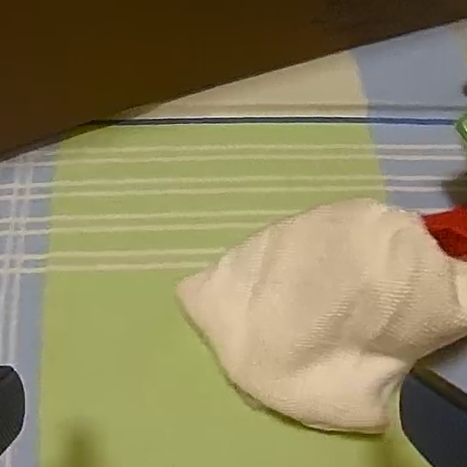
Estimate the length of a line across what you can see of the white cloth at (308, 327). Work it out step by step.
Actual span: about 8.2 cm
Endpoints: (246, 393), (417, 215)
Apparent span = sqrt((417 - 246)^2 + (393 - 215)^2) = 247 px
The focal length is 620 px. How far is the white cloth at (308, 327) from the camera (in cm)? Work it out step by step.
Depth = focal length * actual span / apparent span = 620 * 8.2 / 247 = 20.6 cm
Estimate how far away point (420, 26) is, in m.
0.319
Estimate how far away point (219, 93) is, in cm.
29.0
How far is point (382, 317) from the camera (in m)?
0.184
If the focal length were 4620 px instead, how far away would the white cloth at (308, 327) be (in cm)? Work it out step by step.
Depth = focal length * actual span / apparent span = 4620 * 8.2 / 247 = 153.4 cm
